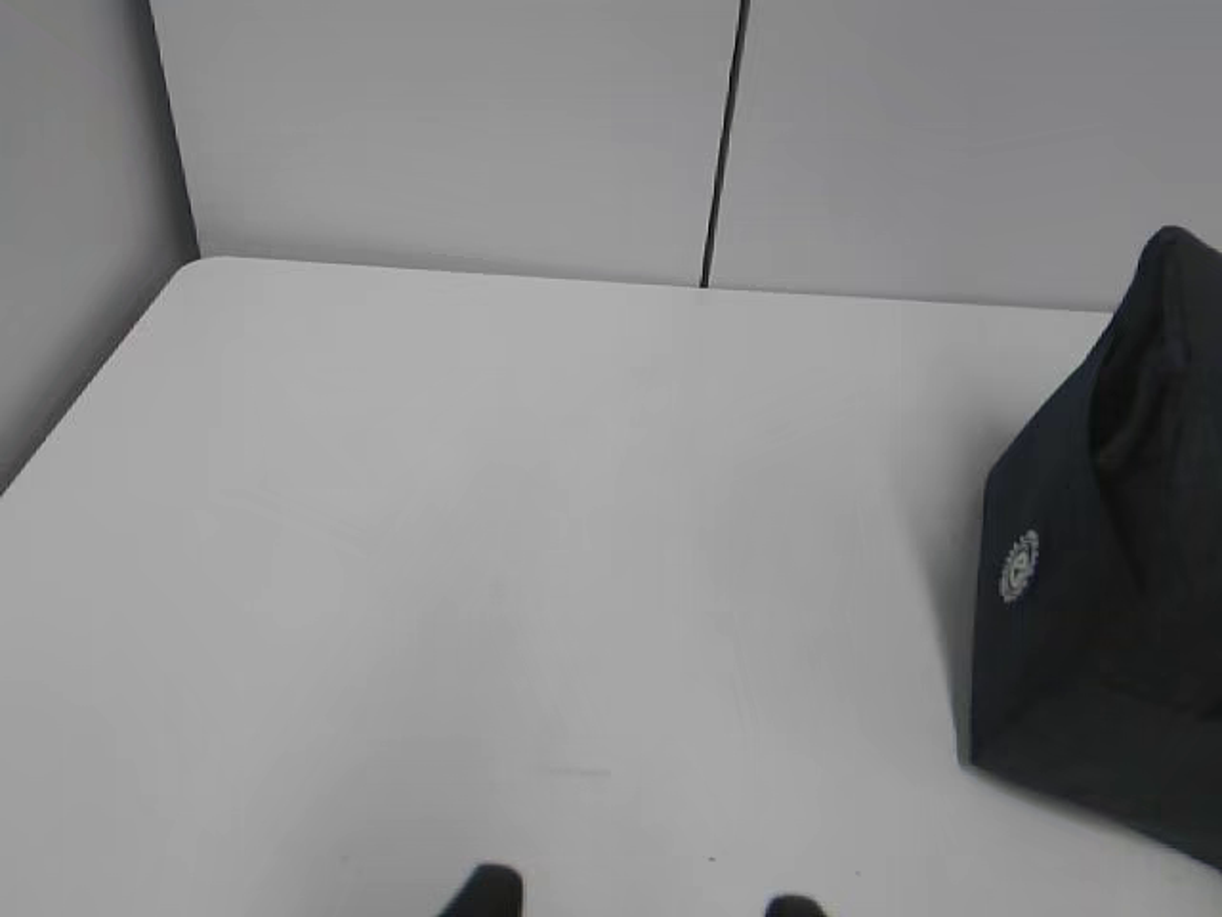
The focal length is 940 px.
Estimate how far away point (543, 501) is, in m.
0.452
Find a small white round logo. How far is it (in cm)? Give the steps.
Location: (1022, 566)
Opposite edges: (1006, 603), (1030, 530)
Apparent size = sqrt((1030 - 1006)^2 + (603 - 530)^2) = 77 px
True size: about 3.0 cm
Depth = focal length * true size / apparent size = 940 * 3.0 / 77 = 36.6 cm
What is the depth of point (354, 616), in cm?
39.5
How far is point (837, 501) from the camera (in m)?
0.461
